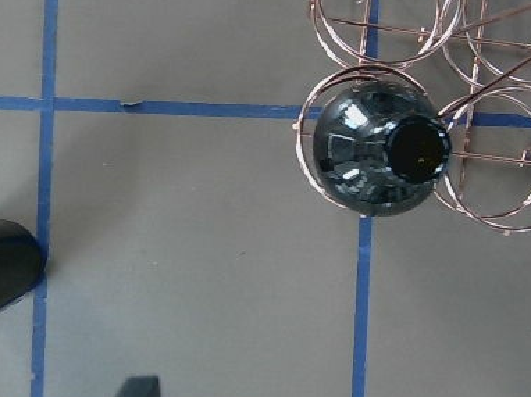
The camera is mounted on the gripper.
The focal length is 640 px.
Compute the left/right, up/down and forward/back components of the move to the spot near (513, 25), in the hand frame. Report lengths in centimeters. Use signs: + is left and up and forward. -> [-14.4, 12.1, 33.9]
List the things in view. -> Dark bottle, copper wire rack, blue tape, black objects at the edges
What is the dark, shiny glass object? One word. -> Bottle
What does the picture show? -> A dark glass bottle in a copper-coloured wire rack is seen from above on a grey surface marked with blue tape lines.
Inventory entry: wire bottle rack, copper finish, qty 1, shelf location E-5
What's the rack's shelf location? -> The rack's shelf location is E-5.
